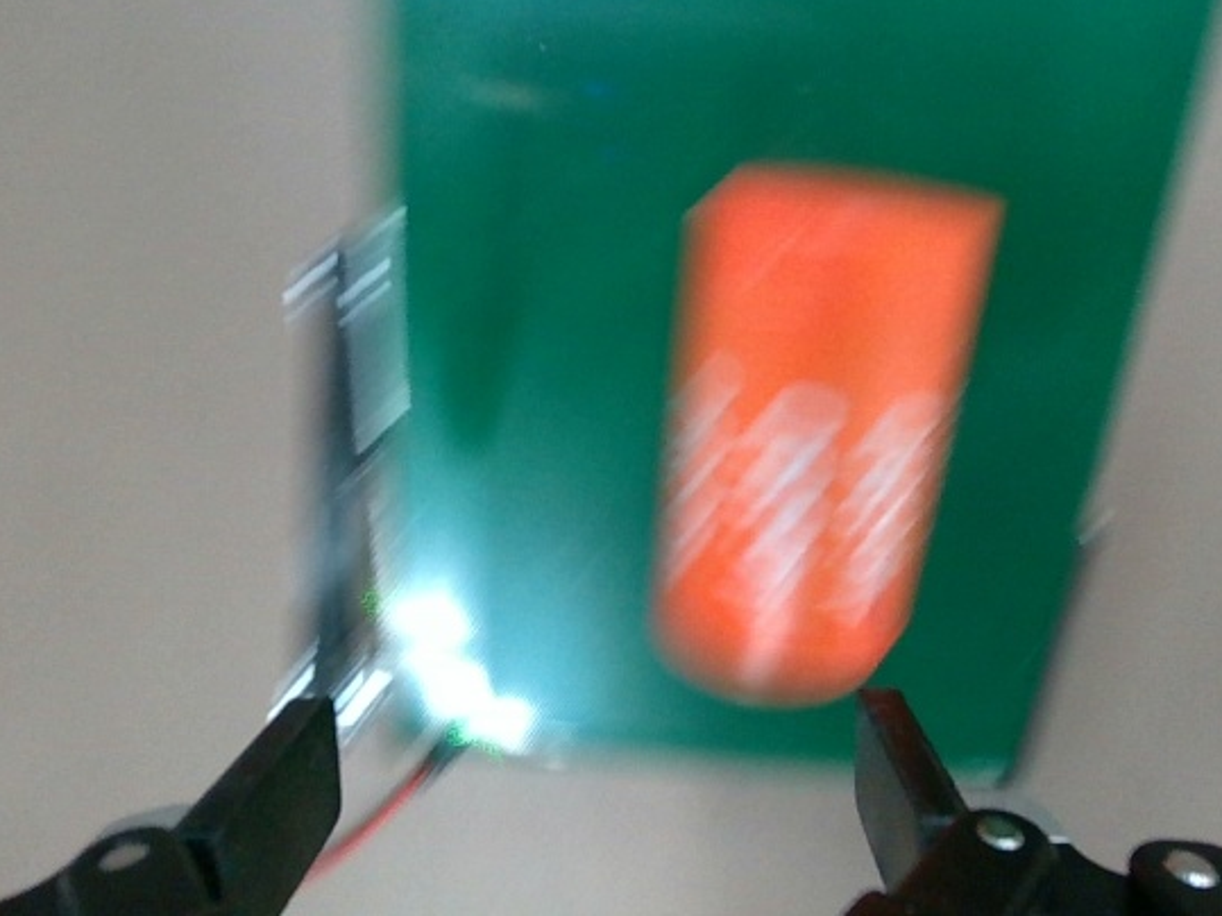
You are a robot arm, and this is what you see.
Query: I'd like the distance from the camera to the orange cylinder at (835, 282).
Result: around 15.5 centimeters
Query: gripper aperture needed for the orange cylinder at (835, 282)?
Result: around 5.8 centimeters
